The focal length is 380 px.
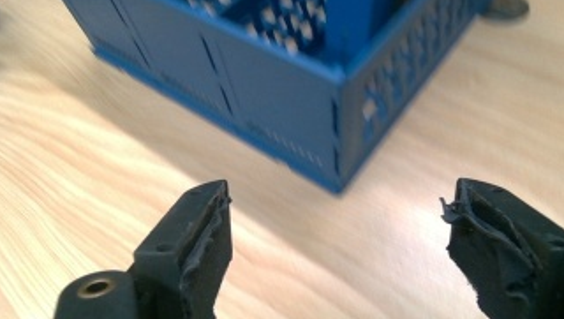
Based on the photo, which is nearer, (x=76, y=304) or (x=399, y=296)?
(x=76, y=304)

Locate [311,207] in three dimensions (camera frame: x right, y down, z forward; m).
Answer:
(0.018, 0.029, 0.234)

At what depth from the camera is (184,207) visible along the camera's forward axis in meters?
0.086

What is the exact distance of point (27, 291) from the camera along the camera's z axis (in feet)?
0.749

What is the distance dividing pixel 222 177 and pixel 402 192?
11.6cm

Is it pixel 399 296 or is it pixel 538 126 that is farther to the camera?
pixel 538 126

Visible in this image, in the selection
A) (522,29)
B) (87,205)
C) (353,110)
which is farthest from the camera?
(522,29)

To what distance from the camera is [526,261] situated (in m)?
0.066

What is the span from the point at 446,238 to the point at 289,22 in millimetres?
218

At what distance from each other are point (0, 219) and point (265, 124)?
0.185 m

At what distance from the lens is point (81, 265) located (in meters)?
0.233

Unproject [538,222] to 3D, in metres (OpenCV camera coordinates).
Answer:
(0.050, 0.012, 0.070)

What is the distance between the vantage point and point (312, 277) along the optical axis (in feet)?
0.687

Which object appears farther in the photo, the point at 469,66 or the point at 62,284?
the point at 469,66

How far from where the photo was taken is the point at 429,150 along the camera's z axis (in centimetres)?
24.6

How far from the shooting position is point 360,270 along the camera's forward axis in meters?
0.208

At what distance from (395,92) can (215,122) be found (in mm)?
126

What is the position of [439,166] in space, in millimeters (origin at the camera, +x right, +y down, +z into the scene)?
(101, 4, 238)

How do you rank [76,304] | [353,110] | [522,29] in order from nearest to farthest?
[76,304]
[353,110]
[522,29]

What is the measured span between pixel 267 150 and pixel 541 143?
0.179m

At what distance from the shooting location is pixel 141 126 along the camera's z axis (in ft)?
0.952

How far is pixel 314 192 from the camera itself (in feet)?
0.785

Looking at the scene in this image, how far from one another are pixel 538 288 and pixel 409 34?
0.168 m
